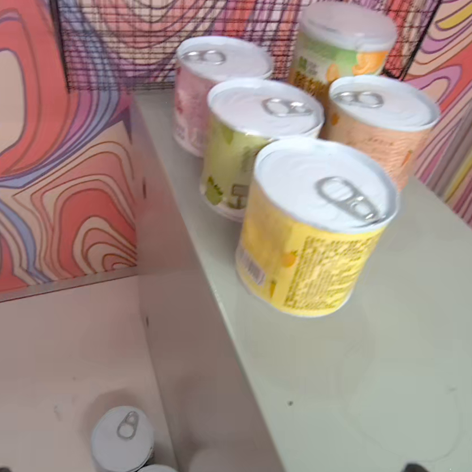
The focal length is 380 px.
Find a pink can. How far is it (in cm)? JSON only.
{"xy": [212, 58], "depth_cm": 29.1}
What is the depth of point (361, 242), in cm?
18.2
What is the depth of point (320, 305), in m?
0.212
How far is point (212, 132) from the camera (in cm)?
24.2
